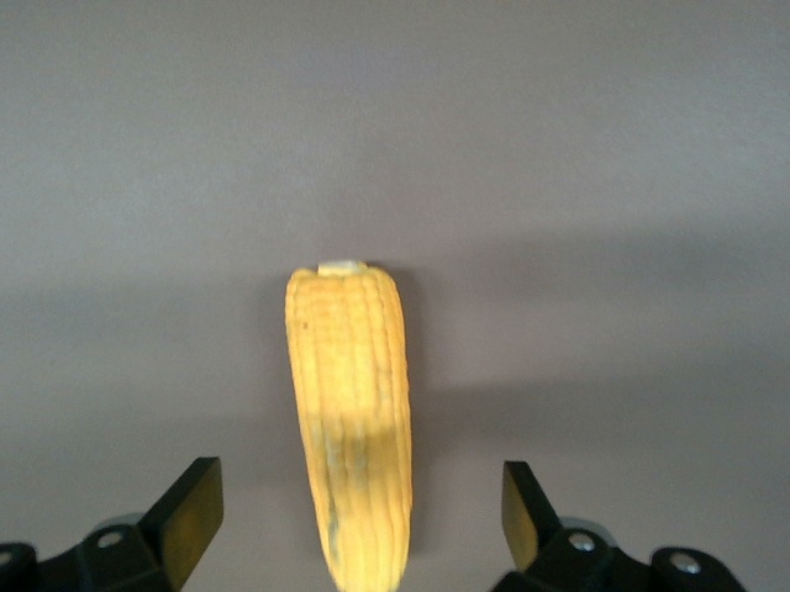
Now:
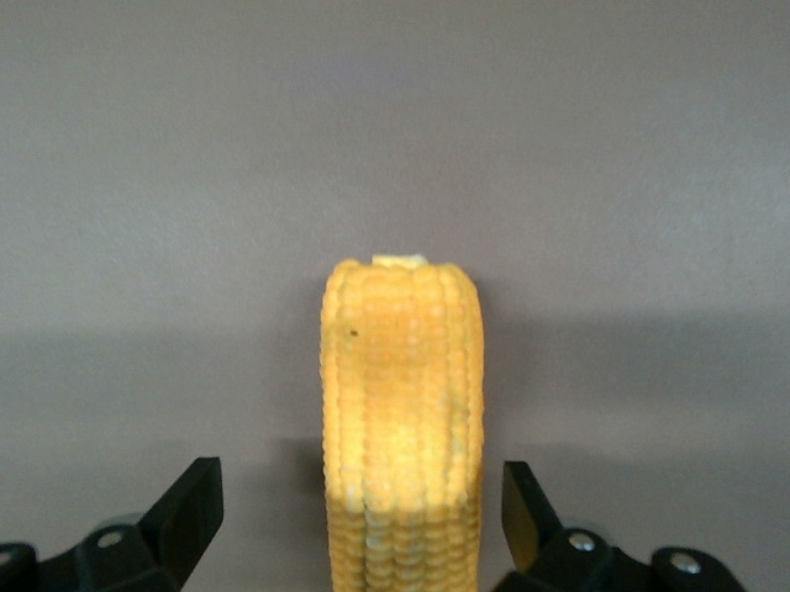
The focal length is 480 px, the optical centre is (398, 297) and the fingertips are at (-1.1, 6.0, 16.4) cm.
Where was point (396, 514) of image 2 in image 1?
[345, 443]
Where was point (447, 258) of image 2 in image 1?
[379, 254]
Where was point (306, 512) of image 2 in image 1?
[289, 451]
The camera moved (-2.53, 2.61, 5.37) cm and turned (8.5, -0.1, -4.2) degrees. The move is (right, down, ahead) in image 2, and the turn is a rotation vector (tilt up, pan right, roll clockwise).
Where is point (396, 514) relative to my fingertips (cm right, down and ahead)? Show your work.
Match in image 1: (345, 443)
Lens distortion: small
Corrected for the turn = (345, 443) rotated by (-8.5, 0.1, 4.2) degrees = (329, 520)
Disparity in x = 329 - 396 = -67 px
Pixels from centre = 329 - 398 = -69 px
Depth = (focal length * move right - pixels from centre * move ahead) / disparity = (480 * (-2.53) - (-69) * 5.37) / (-67) = (-1214.4 - (-370.53)) / (-67) = -843.87 / (-67) = 12.6 cm
Right of the camera = (x - centre x) * depth / focal length = (396 - 398) * 12.6 / 480 = -0.1 cm
Down from the camera = (y - centre y) * depth / focal length = (514 - 297) * 12.6 / 480 = 5.7 cm
From the fingertips = (right, down, depth) - fingertips = (-0.1, 5.7, 12.6) - (-1.1, 6.0, 16.4) = (1.0, -0.3, -3.8) cm
Is that point where the fingertips would close? maybe
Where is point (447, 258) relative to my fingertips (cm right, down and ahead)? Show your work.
Match in image 1: (379, 254)
Lens distortion: small
Corrected for the turn = (379, 254) rotated by (-8.5, 0.1, 4.2) degrees = (380, 324)
Disparity in x = 380 - 447 = -67 px
Pixels from centre = 380 - 398 = -18 px
Depth = (focal length * move right - pixels from centre * move ahead) / disparity = (480 * (-2.53) - (-18) * 5.37) / (-67) = (-1214.4 - (-96.66)) / (-67) = -1117.74 / (-67) = 16.7 cm
Right of the camera = (x - centre x) * depth / focal length = (447 - 398) * 16.7 / 480 = 1.7 cm
Down from the camera = (y - centre y) * depth / focal length = (258 - 297) * 16.7 / 480 = -1.4 cm
From the fingertips = (right, down, depth) - fingertips = (1.7, -1.4, 16.7) - (-1.1, 6.0, 16.4) = (2.8, -7.4, 0.3) cm
Is that point where the fingertips would close? no
